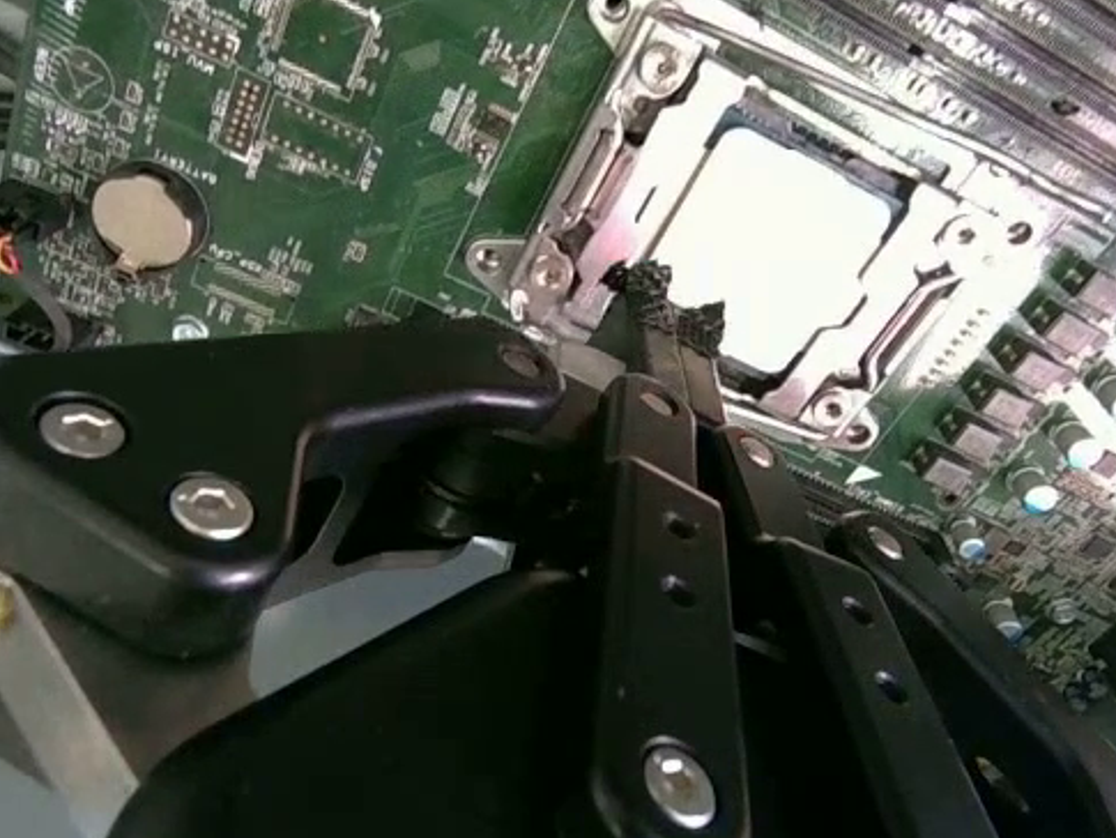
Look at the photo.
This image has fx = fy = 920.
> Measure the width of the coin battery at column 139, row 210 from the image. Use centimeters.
Around 2.3 cm across.
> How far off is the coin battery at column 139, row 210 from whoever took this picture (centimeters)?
Looks like 18.1 cm.
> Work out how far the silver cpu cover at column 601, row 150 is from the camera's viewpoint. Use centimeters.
I'd estimate 17.3 cm.
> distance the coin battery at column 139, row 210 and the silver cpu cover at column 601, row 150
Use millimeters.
Approximately 93 mm.
